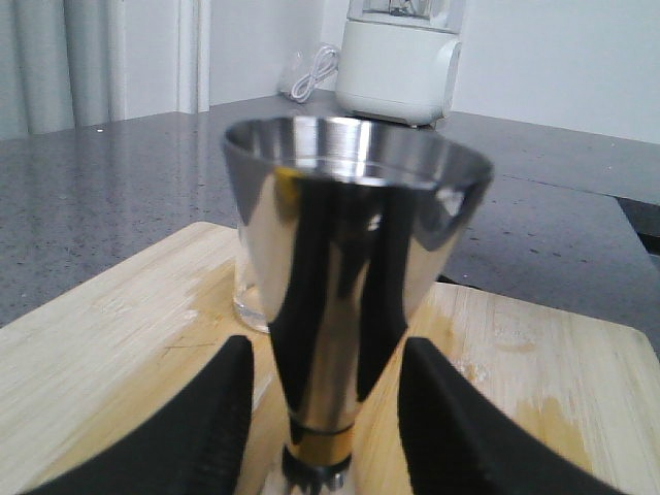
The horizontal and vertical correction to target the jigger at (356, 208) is three millimetres to the right and fifty millimetres up.
